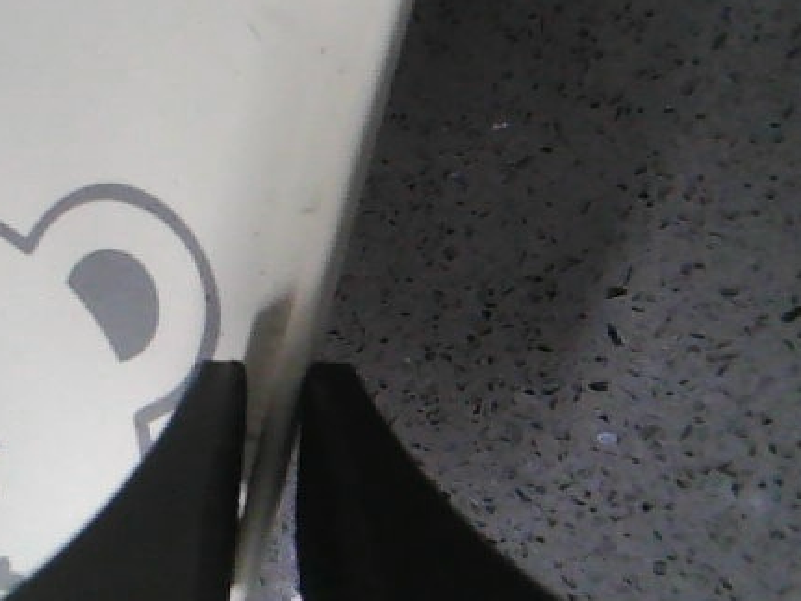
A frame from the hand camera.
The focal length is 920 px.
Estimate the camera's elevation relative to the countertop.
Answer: 20.4 centimeters
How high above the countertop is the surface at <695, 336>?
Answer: 0.0 centimeters
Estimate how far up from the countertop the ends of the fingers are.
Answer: 9.2 centimeters
